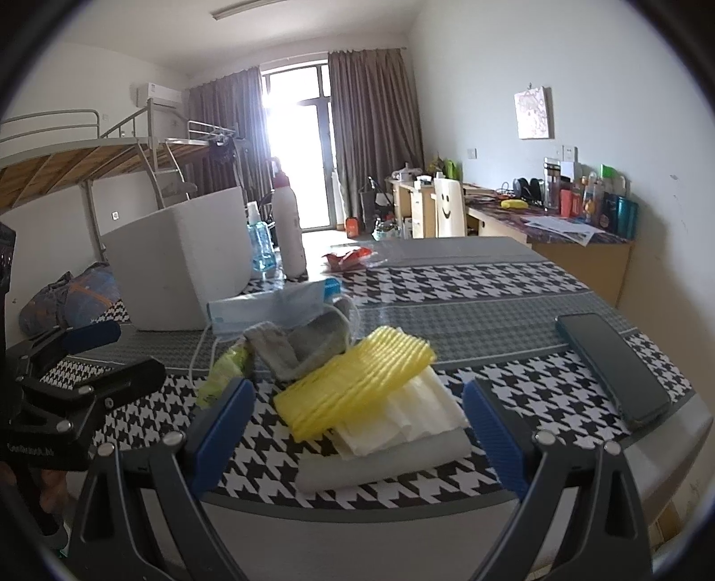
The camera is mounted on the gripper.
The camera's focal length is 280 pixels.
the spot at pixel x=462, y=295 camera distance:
33.8 cm.
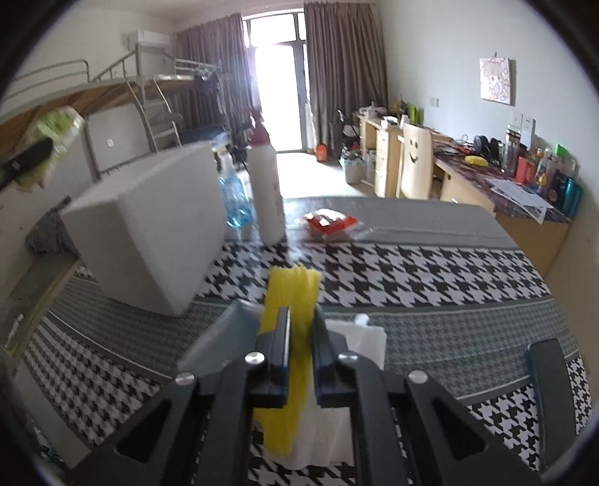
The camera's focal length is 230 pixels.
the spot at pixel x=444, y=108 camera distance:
132.0 cm.
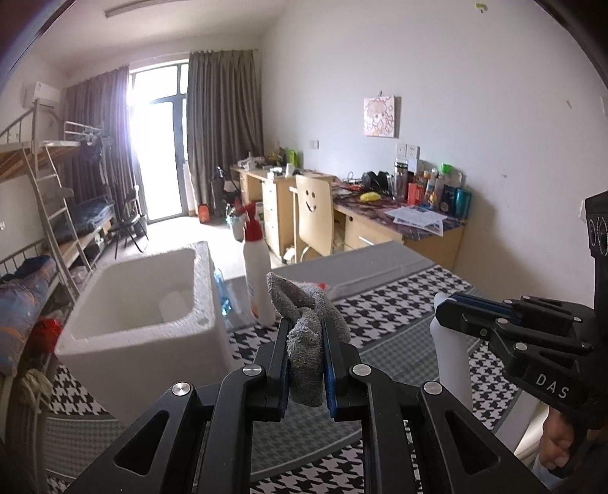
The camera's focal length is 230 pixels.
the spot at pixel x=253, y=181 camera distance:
242.2 cm.
